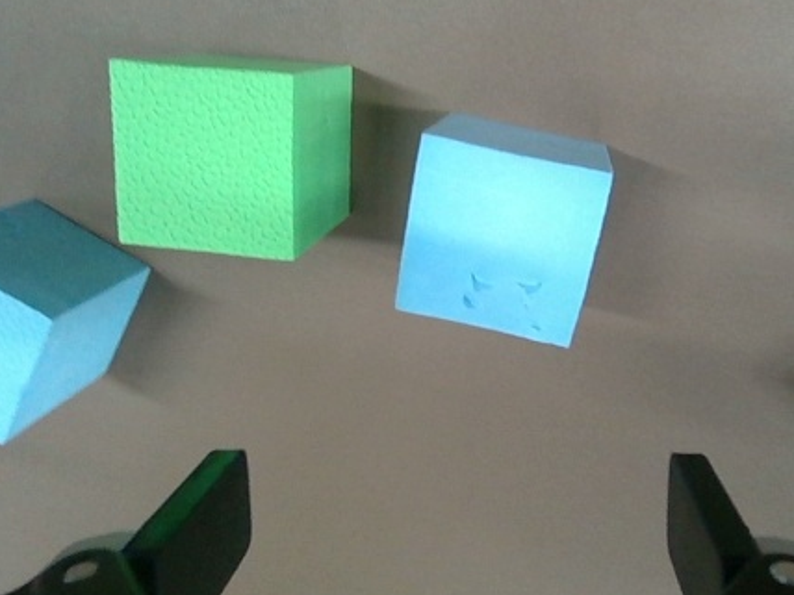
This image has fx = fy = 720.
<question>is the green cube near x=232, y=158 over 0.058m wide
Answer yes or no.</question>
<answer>yes</answer>
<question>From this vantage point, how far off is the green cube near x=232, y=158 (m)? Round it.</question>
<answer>It's 0.23m away.</answer>
